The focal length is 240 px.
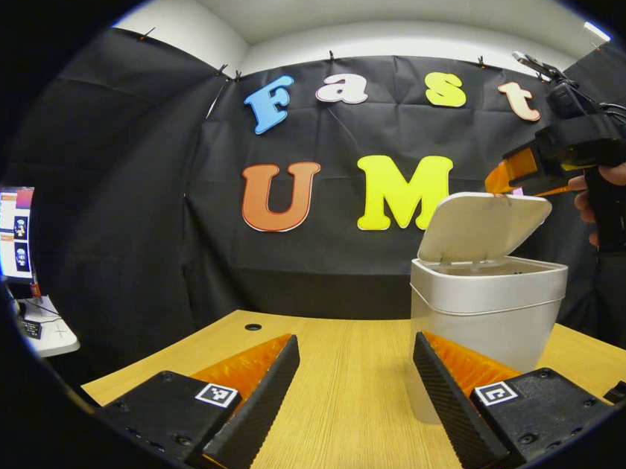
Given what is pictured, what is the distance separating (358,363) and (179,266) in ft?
2.468

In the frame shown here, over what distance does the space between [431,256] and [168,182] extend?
3.022 ft

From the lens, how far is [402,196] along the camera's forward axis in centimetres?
75.3

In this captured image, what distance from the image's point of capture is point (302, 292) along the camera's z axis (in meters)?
0.812

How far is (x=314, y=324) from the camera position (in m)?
0.697

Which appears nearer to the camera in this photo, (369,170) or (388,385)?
(388,385)

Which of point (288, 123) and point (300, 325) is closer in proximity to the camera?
point (300, 325)

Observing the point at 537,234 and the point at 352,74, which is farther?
the point at 352,74

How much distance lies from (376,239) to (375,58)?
96.1 cm

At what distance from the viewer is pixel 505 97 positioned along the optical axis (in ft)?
2.005

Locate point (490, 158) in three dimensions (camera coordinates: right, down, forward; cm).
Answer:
(64.1, -33.3, 66.2)

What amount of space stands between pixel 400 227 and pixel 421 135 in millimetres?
412

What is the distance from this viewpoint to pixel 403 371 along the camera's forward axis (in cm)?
39.8

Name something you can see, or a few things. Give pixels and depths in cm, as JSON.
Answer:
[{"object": "white bin", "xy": [486, 301], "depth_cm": 18.5}, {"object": "wooden table", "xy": [348, 412], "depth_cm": 28.1}]

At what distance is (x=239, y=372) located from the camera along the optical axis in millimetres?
95

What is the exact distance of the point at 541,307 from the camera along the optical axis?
0.163 meters

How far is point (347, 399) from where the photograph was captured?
0.319 metres

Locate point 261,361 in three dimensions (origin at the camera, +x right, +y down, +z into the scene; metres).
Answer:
(-0.031, 0.075, 0.109)
